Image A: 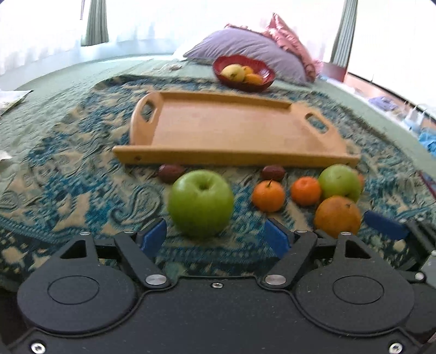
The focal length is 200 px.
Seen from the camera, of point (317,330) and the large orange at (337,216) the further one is the large orange at (337,216).
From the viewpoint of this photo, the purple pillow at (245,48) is 0.928 metres away.
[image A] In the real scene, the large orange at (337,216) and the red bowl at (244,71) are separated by 0.570 metres, point to point.
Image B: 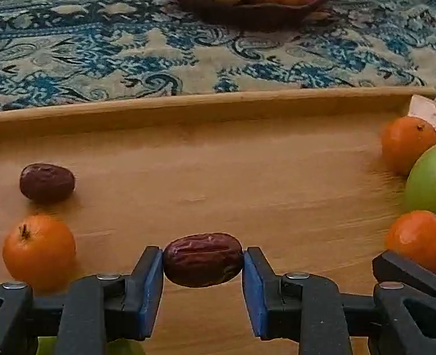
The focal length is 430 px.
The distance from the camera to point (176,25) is 0.403 metres.
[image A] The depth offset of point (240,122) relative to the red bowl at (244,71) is -0.228 metres.
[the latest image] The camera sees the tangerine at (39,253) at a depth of 0.176 metres.
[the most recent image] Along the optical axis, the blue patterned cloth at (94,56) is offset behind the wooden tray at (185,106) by 0.070 metres.
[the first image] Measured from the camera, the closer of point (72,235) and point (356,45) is point (72,235).
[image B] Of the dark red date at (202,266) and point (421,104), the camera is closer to the dark red date at (202,266).
